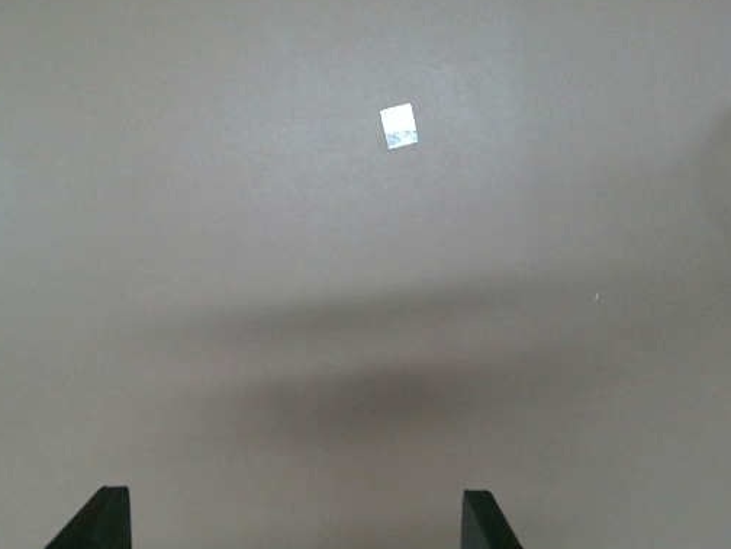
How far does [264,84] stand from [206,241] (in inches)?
5.22

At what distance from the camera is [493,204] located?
1.473ft

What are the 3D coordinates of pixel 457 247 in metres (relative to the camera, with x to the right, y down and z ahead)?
(0.073, -0.021, 0.454)

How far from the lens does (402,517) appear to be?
0.483 meters

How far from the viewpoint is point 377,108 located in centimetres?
44.0

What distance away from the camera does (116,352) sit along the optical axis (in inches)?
18.42

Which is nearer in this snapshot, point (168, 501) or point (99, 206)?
point (99, 206)

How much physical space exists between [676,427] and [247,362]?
0.359 m

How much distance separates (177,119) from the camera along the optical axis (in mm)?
443

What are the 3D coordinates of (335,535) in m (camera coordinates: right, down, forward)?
(-0.026, 0.229, 0.486)

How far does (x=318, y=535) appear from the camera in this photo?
0.487 m

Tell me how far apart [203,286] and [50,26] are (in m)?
0.239

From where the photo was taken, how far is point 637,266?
1.490 feet

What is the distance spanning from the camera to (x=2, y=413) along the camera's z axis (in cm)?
47.6

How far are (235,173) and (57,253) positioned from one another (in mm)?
168

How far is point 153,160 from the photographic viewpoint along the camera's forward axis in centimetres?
44.7

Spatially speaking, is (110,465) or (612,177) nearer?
(612,177)

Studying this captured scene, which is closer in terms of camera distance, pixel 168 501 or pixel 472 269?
pixel 472 269

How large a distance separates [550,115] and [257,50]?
231 mm

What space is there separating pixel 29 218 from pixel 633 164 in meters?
0.488

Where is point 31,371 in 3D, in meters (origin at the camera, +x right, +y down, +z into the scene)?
(-0.292, 0.084, 0.471)
